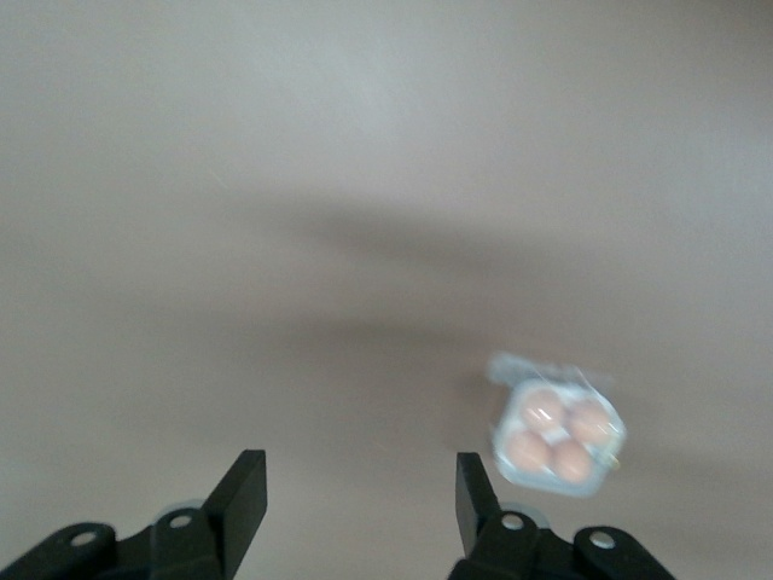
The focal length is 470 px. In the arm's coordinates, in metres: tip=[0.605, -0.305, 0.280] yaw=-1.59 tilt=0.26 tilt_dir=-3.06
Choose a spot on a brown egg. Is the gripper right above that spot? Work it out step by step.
Brown egg: at (527, 450)
Where the gripper would land: (370, 256)
Offset right in the picture ≈ 0.150 m
Offset up in the picture ≈ -0.189 m
Picture right, in the arm's axes = (cos(yaw), sin(yaw)) = (cos(-1.59), sin(-1.59)) = (-0.019, -1.000)
Picture up, in the arm's axes = (-sin(yaw), cos(yaw)) = (1.000, -0.019)
Move = offset right × picture right + offset up × picture up = 0.150 × (-0.019, -1.000) + (-0.189) × (1.000, -0.019) = (-0.192, -0.146) m
Target = tip + move = (0.605, -0.305) + (-0.192, -0.146) = (0.413, -0.451) m
Distance to move = √((-0.192)² + (-0.146)²) = 0.241 m
Lined up (within 0.02 m)? 0.241 ≥ 0.02, so no
